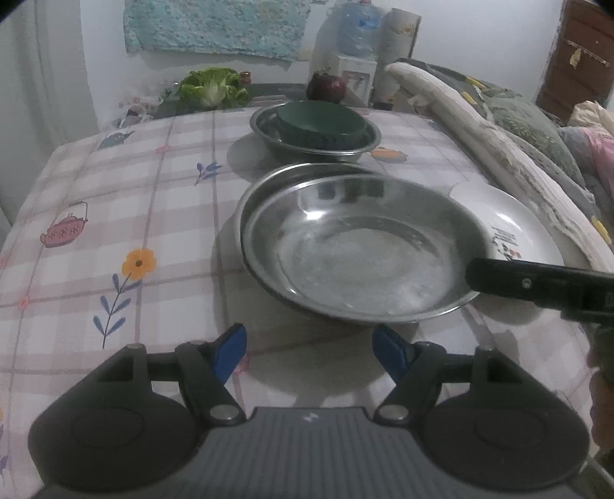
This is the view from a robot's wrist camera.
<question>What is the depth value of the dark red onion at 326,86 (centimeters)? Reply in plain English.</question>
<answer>Roughly 57.0cm.</answer>
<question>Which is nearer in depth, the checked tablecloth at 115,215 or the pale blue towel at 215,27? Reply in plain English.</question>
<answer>Pretty sure it's the checked tablecloth.</answer>
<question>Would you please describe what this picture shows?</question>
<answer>A gripper with dark jaws and blue tips is in front of shiny metal bowls on a covered table, with a leafy green vegetable and a dark red round item towards the back.</answer>
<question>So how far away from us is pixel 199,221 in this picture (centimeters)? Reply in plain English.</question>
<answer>Around 26.8cm.</answer>
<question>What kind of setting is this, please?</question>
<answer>A covered table in a room</answer>
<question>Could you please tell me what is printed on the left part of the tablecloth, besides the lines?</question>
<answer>Flowers and a pink teapot</answer>
